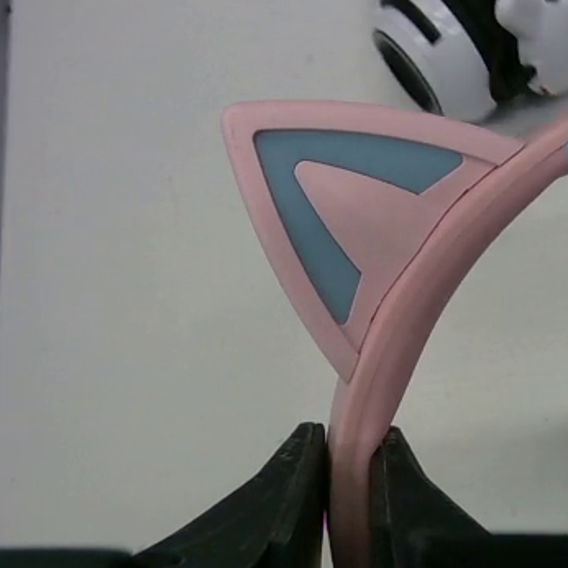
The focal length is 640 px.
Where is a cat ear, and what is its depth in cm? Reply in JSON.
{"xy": [345, 183], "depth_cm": 12.3}
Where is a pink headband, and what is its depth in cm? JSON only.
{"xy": [411, 243], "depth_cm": 12.4}
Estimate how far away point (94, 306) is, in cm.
50.5
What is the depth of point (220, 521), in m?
0.09
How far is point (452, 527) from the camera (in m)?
0.08
